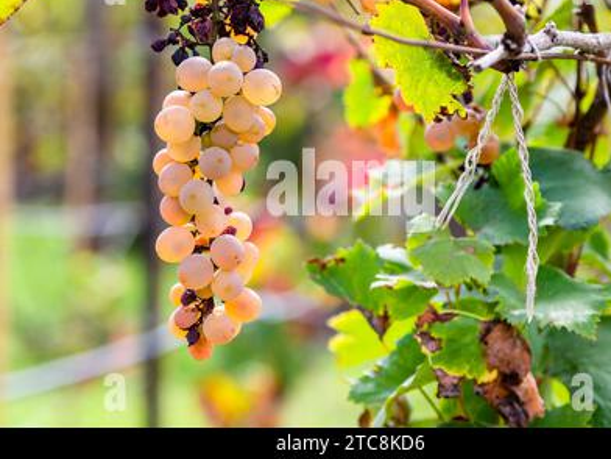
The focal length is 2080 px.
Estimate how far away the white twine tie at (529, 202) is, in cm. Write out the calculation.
Endpoints: (503, 74), (529, 321)
True size ≈ 10.7 cm
Size in pixels = √((529 - 503)² + (321 - 74)²) = 248 px
Depth = focal length · true size / size in pixels = 2080 · 10.7 / 248 = 89.7 cm
